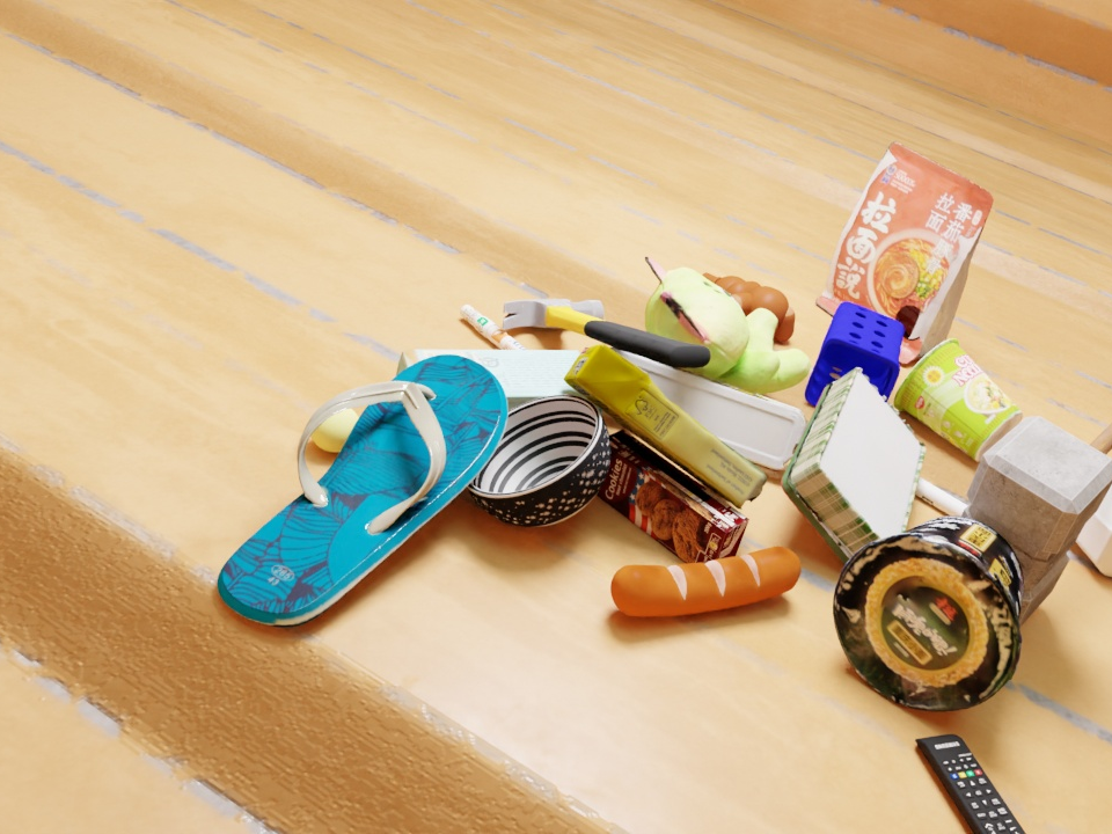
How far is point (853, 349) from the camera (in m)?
1.117
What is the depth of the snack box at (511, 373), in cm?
95.6
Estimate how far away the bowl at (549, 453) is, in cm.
85.5
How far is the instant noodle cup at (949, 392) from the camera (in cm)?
113.5
